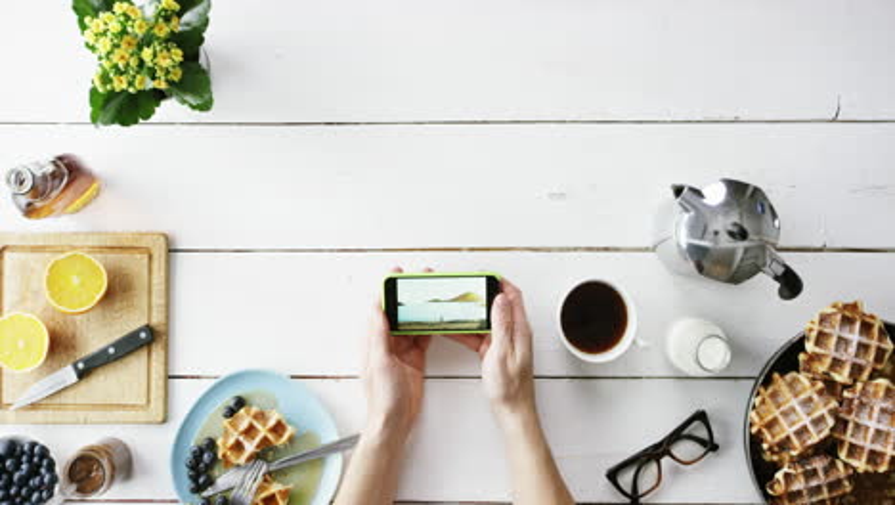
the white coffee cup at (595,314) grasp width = 8.9 cm
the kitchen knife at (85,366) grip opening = 1.8 cm
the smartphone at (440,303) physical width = 6.9 cm
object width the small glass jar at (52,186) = 6.5 cm
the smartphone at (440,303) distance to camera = 103.2 cm
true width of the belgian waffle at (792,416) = 8.7 cm
